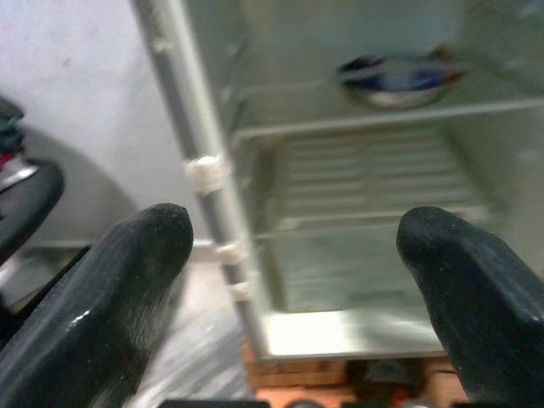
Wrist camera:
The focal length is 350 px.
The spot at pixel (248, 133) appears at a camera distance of 44 centimetres.
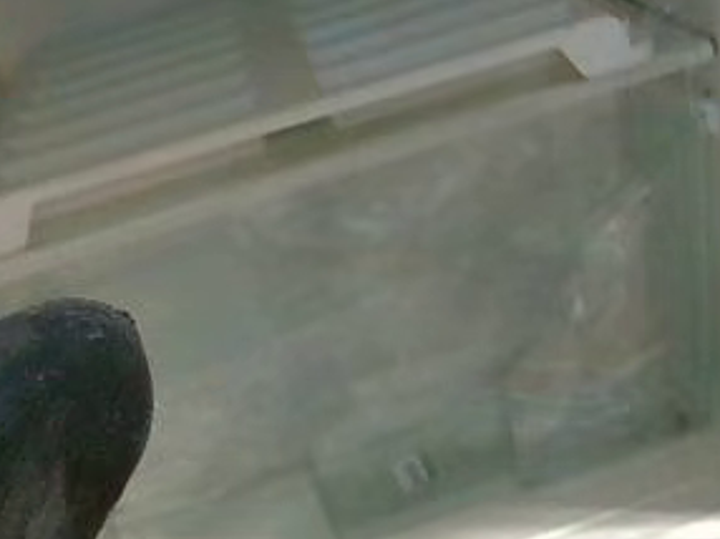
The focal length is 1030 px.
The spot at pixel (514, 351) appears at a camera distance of 52 centimetres.
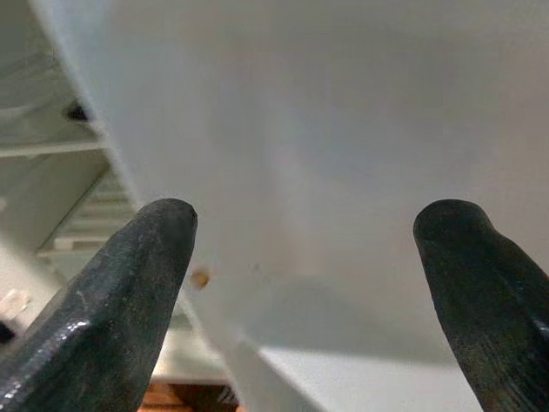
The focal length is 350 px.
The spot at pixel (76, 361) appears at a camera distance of 5 centimetres.
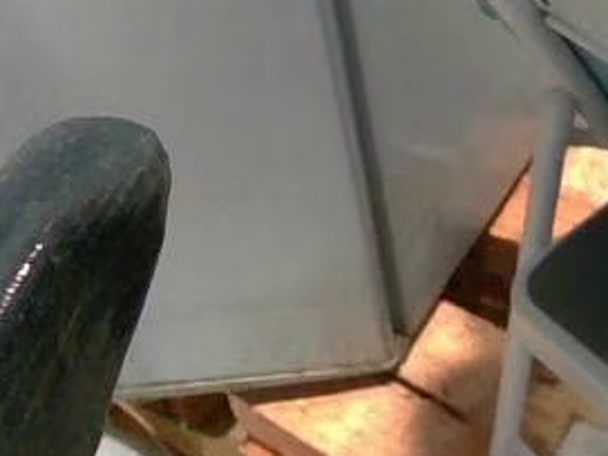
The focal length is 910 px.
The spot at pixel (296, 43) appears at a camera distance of 59 centimetres.
